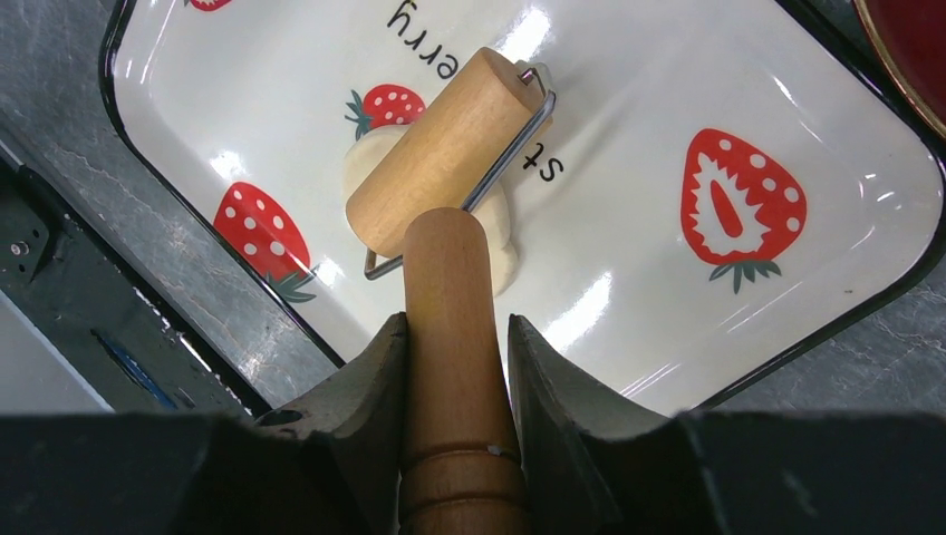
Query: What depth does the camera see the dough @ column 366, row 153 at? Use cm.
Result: Looks like 24 centimeters.
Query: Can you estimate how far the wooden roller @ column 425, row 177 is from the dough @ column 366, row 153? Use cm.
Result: Around 7 centimeters, point to point.
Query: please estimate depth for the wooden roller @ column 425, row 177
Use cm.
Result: It's about 19 centimeters away.
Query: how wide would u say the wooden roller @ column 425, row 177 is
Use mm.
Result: I'd estimate 34 millimeters.
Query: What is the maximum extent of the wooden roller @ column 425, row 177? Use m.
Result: Somewhere around 0.10 meters.
